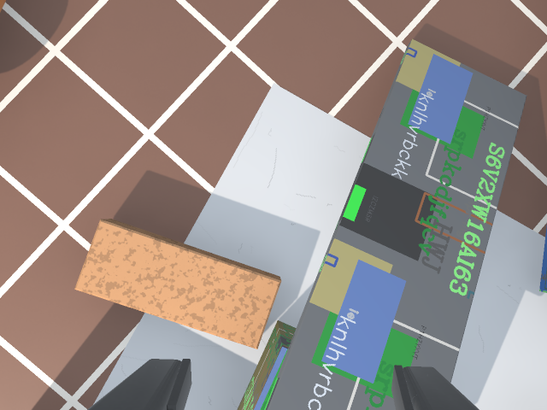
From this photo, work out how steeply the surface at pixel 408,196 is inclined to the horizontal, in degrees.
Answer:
20°.
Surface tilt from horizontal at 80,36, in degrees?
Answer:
0°.
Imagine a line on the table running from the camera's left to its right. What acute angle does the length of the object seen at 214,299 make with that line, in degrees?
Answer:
19°.
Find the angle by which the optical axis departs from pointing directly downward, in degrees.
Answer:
2°.
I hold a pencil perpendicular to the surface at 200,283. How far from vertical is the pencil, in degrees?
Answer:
0°.
